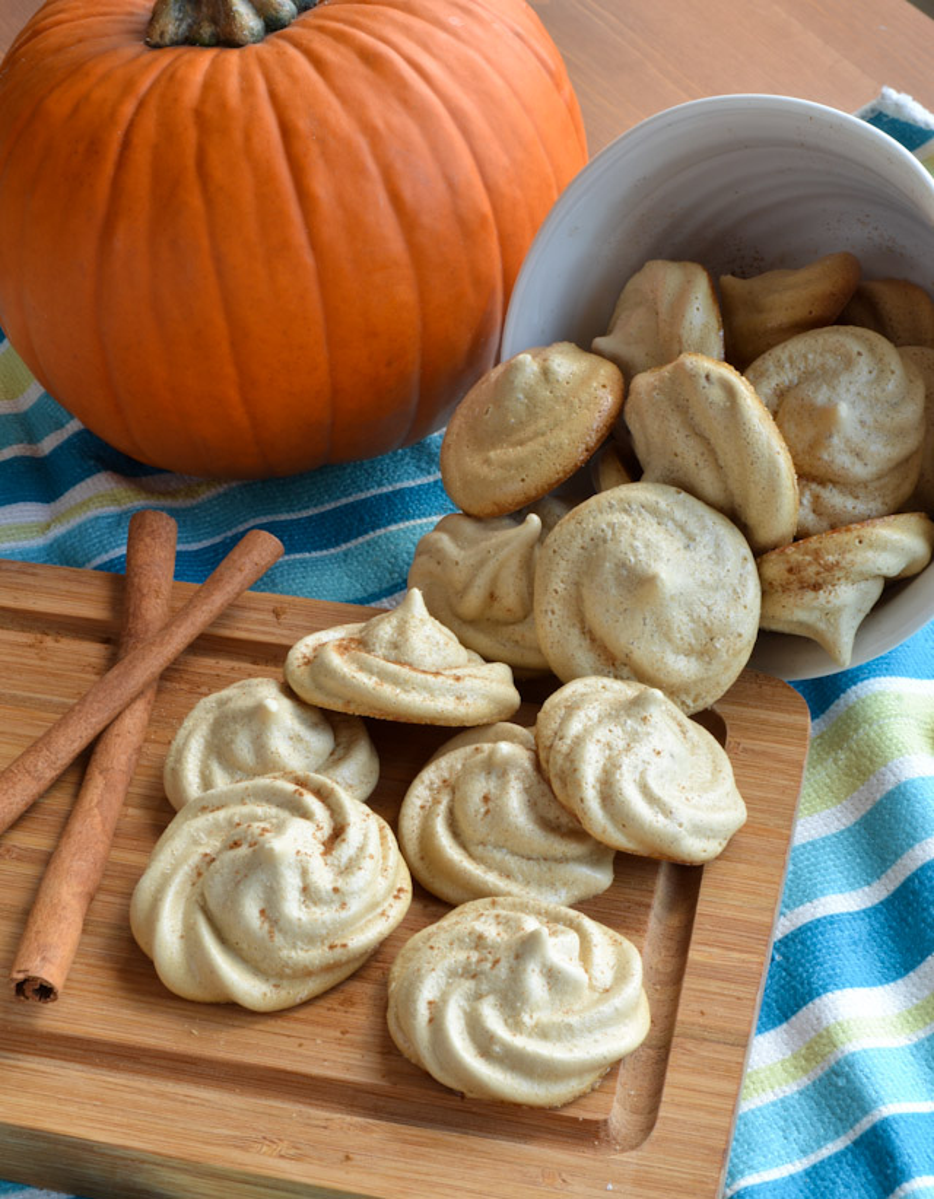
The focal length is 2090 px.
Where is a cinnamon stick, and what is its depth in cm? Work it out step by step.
Location: (98, 782)
Edges: (41, 1001), (168, 520)
Apparent size = √((168 − 41)² + (1001 − 520)²) = 497 px
Real size ≈ 8.4 cm
Distance = focal length × real size / apparent size = 2090 × 8.4 / 497 = 35.3 cm
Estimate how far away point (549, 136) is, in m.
0.412
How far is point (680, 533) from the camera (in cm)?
35.6
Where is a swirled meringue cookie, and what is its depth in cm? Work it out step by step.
Location: (267, 891)
Edges: (136, 938), (396, 851)
Apparent size = √((396 − 136)² + (938 − 851)²) = 274 px
Real size ≈ 4.3 cm
Distance = focal length × real size / apparent size = 2090 × 4.3 / 274 = 32.8 cm
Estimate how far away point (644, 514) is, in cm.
35.7
